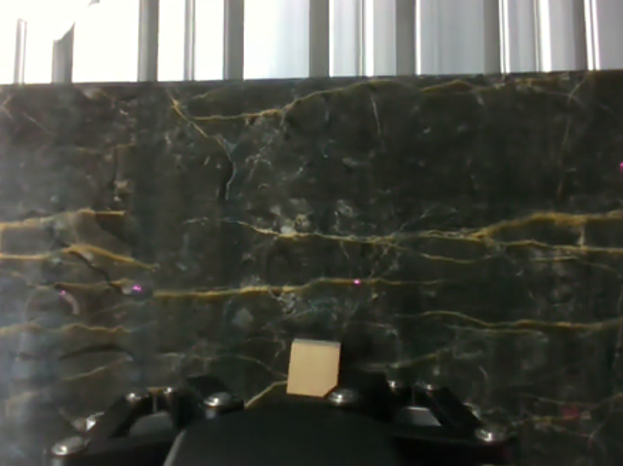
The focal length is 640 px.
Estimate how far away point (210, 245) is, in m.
0.283
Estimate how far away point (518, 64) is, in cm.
29.0
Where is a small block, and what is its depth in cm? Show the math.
Position in the image: (312, 354)
Opposite edges: (290, 366), (338, 371)
Size in pixels = √((338 − 290)² + (371 − 366)²) = 48 px
Actual size ≈ 2.0 cm
Distance = focal length × actual size / size in pixels = 640 × 2.0 / 48 = 26.7 cm
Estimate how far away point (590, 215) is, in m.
0.279
